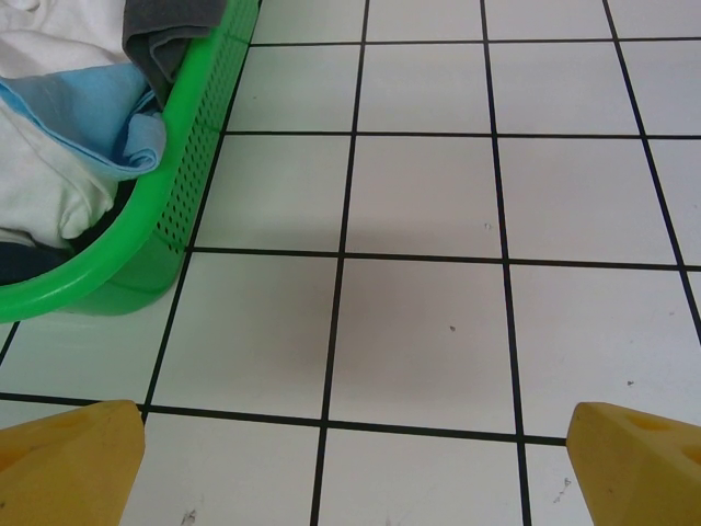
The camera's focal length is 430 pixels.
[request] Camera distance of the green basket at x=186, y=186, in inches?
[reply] 10.2 in
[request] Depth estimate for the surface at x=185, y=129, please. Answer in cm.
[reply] 20.1 cm
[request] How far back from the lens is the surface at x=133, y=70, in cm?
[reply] 19.3 cm
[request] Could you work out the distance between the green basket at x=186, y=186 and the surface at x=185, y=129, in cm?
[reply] 6.3 cm
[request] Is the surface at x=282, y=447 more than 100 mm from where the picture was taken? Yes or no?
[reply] yes
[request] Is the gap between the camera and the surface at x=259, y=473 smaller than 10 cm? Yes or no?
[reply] no
